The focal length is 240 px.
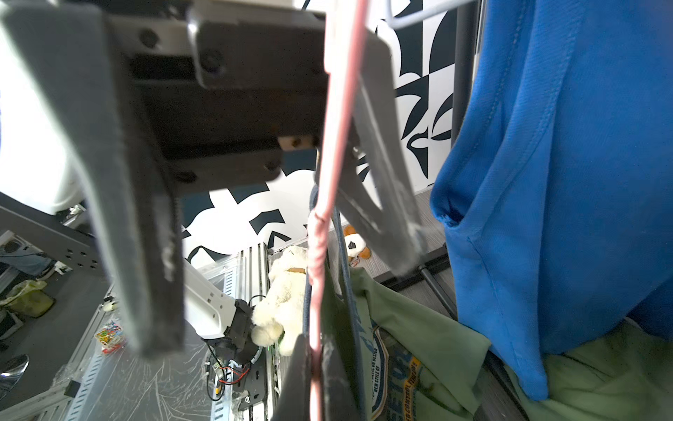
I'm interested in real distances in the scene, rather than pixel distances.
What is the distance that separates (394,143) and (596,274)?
0.30 meters

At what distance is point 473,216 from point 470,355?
25.9 cm

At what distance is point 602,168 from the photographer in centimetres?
16.3

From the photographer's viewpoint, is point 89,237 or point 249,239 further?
point 249,239

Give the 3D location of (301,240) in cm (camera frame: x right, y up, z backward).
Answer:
(-7.8, -9.0, -79.8)

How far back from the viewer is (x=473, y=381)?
0.33m

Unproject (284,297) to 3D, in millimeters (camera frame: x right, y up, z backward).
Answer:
(-79, -158, -471)

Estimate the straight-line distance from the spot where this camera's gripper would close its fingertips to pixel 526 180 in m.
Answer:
0.17

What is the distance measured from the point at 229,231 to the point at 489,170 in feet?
2.27

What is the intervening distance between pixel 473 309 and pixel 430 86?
521mm

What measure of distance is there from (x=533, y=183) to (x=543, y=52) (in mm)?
78

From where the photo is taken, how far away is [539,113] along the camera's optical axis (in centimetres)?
13.5

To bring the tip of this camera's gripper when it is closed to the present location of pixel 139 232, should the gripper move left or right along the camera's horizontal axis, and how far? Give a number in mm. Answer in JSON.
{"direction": "left", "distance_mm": 41}

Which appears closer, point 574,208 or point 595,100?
point 595,100

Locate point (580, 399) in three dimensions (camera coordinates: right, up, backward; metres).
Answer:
(0.338, -0.228, -0.310)

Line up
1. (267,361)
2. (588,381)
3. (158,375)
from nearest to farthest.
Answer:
(588,381) < (267,361) < (158,375)

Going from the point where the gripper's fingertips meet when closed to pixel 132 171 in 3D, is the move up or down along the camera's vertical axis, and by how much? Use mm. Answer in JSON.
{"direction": "up", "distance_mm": 59}

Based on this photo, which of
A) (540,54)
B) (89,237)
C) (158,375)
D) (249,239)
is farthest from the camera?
(249,239)

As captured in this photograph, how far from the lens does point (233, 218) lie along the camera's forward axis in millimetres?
700

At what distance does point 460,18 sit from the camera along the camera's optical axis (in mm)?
274

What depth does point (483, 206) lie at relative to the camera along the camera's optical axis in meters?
0.18

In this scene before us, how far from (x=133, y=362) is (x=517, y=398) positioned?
2.638 ft

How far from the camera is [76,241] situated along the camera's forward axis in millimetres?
255

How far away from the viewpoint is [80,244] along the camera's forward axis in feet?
0.84

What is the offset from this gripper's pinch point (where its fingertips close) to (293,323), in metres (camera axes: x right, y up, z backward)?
(-0.057, -0.143, -0.346)

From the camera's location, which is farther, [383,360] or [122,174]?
[383,360]

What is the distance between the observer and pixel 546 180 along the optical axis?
0.519ft
